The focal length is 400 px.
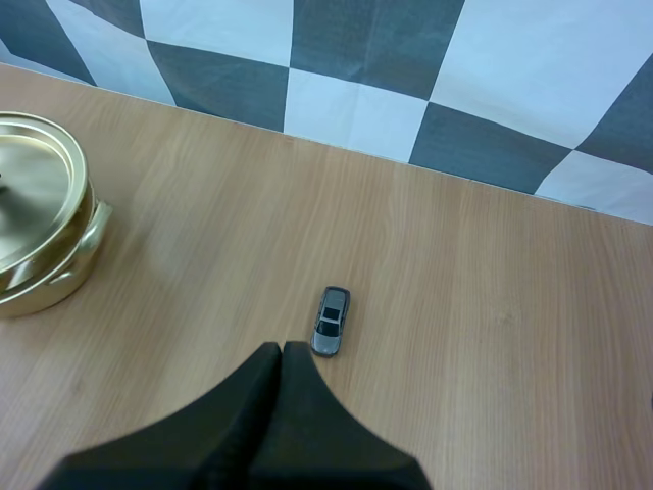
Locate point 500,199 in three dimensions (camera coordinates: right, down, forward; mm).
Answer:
(201, -58, 461)

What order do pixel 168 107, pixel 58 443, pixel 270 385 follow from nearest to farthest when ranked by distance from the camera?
pixel 270 385
pixel 58 443
pixel 168 107

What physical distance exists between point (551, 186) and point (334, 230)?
260 mm

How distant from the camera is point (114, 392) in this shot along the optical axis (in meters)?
0.332

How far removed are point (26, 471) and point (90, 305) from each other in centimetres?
13.4

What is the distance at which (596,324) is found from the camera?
1.326ft

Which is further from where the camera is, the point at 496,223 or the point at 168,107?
the point at 168,107

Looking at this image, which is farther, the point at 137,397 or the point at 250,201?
the point at 250,201

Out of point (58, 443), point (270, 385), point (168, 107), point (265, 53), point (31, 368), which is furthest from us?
point (168, 107)

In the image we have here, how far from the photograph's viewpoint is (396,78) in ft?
1.334

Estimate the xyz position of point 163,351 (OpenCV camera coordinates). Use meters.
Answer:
(-0.147, 0.091, 0.350)

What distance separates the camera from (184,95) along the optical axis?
47.5 cm

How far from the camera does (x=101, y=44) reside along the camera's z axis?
0.471 m

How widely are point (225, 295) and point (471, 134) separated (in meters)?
0.311

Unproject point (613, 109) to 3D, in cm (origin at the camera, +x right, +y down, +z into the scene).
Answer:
(26.2, -12.8, 36.0)

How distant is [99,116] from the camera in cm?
46.0

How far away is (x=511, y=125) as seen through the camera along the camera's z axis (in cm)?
40.6

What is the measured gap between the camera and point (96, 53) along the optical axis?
0.489 meters

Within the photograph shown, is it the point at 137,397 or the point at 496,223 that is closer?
the point at 137,397

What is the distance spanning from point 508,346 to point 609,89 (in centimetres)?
25.1

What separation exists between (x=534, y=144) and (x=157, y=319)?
0.417 metres

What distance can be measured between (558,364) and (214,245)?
14.13 inches

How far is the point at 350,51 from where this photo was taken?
39.8 cm
